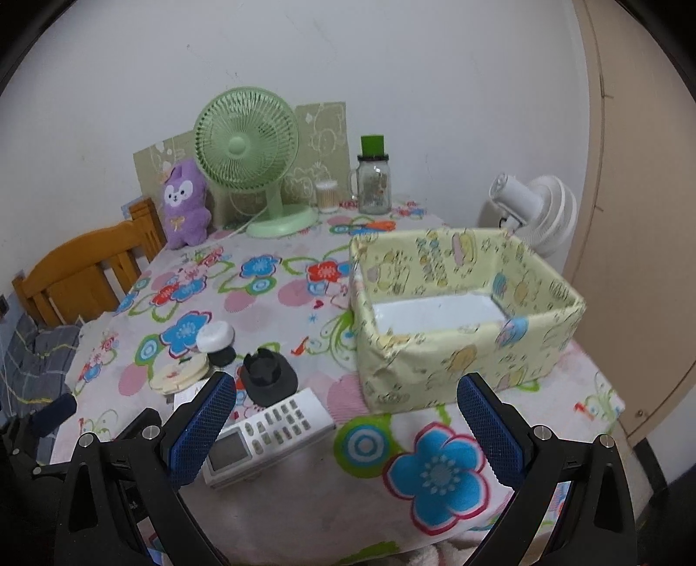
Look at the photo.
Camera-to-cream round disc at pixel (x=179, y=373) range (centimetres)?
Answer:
About 22.7 centimetres.
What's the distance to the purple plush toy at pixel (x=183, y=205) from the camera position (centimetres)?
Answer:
About 52.7 centimetres.
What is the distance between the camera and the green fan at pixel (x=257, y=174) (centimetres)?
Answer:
About 44.1 centimetres.
